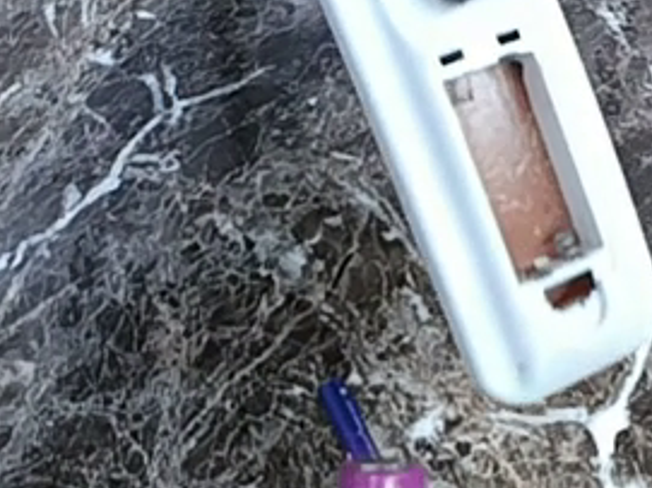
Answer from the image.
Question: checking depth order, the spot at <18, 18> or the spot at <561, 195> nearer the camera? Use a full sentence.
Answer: Comparing the spot at <18, 18> and the spot at <561, 195>, the smaller distance from the camera belongs to the spot at <561, 195>.

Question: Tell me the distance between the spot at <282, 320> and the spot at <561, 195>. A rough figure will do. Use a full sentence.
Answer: The direct distance between the spot at <282, 320> and the spot at <561, 195> works out to 15 centimetres.

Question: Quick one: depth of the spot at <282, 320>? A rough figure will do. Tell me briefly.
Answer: The spot at <282, 320> is at a depth of 30 centimetres.

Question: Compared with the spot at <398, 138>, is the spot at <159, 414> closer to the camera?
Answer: no

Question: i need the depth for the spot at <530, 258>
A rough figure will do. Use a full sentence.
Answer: Along the camera's viewing axis, the spot at <530, 258> is 18 centimetres out.

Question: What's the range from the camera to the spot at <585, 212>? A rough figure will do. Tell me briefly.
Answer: The scene depth at the spot at <585, 212> is 17 centimetres.

